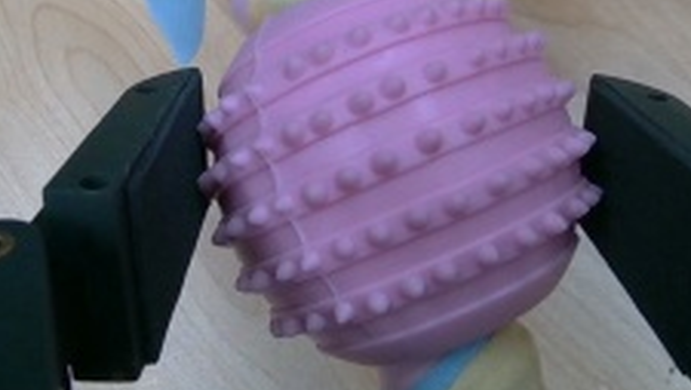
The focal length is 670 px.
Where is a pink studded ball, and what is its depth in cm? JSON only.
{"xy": [400, 188], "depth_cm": 7.9}
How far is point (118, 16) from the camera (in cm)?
21.8
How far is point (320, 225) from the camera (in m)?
0.080
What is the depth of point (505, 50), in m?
0.085
